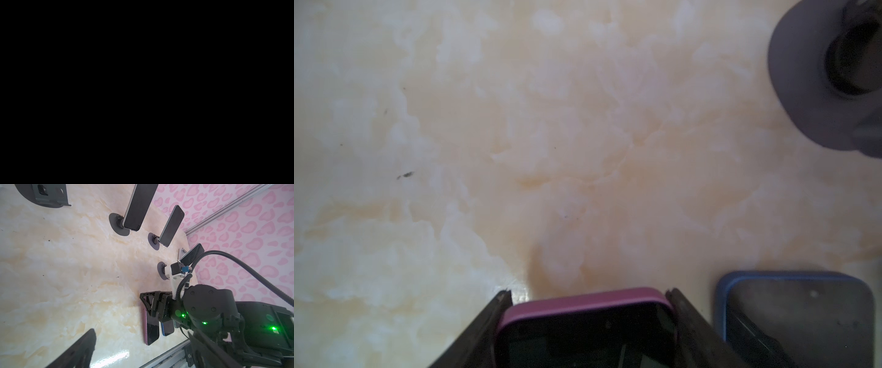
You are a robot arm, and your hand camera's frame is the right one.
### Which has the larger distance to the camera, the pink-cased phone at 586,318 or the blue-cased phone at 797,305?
blue-cased phone

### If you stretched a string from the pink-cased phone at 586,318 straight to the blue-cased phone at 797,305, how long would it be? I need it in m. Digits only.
0.107

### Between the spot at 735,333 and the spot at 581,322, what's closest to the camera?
spot at 581,322

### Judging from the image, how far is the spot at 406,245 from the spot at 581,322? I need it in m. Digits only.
0.109

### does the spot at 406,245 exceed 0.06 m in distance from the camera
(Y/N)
Y.

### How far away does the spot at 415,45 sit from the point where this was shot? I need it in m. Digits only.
0.119

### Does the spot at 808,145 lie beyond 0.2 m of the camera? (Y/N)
N.

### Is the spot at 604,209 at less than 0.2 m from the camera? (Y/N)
Y.

